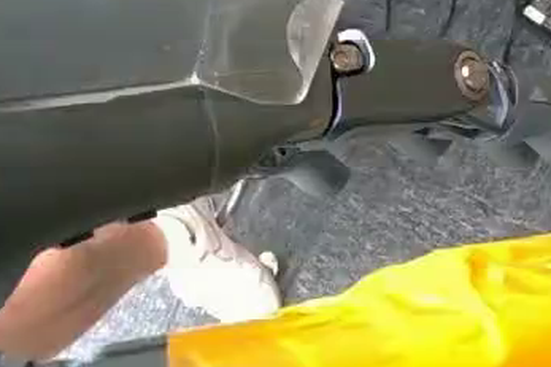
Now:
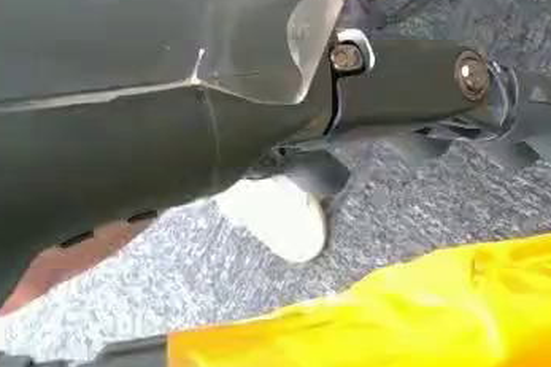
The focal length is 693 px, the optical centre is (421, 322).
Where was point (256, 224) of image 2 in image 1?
[211, 302]
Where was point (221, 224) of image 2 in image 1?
[177, 305]
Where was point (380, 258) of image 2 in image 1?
hidden
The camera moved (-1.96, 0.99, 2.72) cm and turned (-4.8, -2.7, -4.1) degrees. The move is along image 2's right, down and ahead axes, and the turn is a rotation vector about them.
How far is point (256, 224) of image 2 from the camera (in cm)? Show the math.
Same point in image 1: (211, 302)
Lens distortion: small
Corrected for the turn = (211, 302) rotated by (4.8, 2.7, 4.1) degrees = (249, 231)
Parallax in x = 249 - 256 = -7 px, too small to triangulate
Depth ≈ 108.3 cm
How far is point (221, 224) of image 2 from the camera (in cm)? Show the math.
Same point in image 1: (177, 305)
Lens distortion: small
Corrected for the turn = (177, 305) rotated by (4.8, 2.7, 4.1) degrees = (216, 231)
Parallax in y = 231 - 224 = 7 px, too small to triangulate
Depth ≈ 128.2 cm
